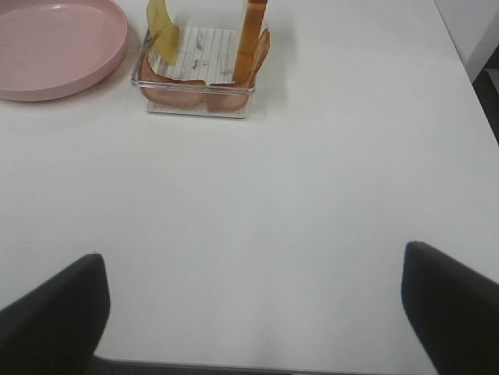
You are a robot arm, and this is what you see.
The bacon at pixel column 191, row 89 is positioned to the gripper's left.
Looking down the gripper's axis, the fingertips are behind the bacon at pixel column 191, row 89 by 32.6 cm.
